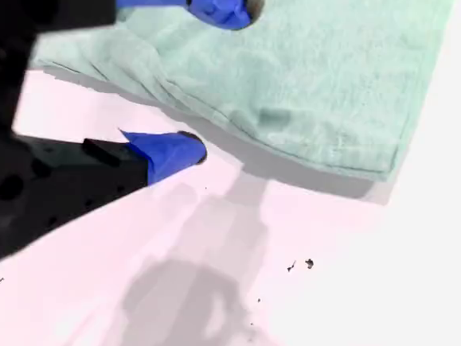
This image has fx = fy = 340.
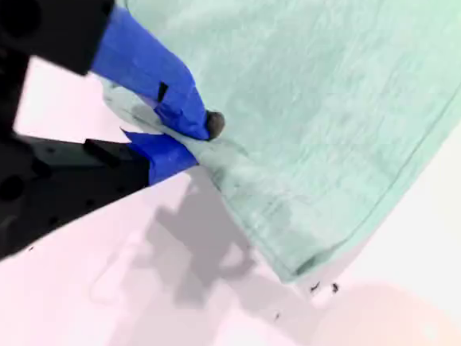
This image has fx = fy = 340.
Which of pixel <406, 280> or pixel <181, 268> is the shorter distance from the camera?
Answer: pixel <406, 280>
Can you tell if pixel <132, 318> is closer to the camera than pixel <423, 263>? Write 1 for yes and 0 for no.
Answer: 0
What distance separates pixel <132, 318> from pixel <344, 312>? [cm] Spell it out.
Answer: ten centimetres
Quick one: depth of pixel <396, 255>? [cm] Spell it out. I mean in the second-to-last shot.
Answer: twelve centimetres
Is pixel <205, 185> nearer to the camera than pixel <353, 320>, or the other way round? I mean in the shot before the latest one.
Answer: pixel <353, 320>
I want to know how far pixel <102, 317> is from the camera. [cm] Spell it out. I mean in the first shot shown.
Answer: sixteen centimetres
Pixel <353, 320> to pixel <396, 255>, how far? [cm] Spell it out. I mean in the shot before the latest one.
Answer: three centimetres
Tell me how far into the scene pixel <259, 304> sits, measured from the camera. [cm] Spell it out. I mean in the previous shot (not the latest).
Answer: thirteen centimetres
